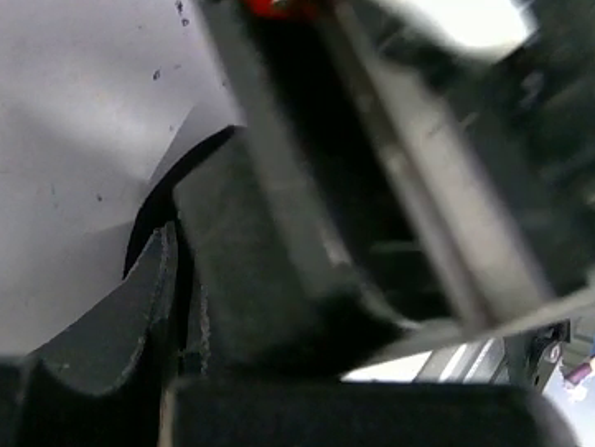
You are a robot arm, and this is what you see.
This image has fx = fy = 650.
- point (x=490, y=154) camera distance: 49 mm.
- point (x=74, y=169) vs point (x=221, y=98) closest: Point (x=74, y=169).
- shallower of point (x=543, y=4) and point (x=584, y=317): Point (x=543, y=4).
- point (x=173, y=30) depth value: 144 mm.
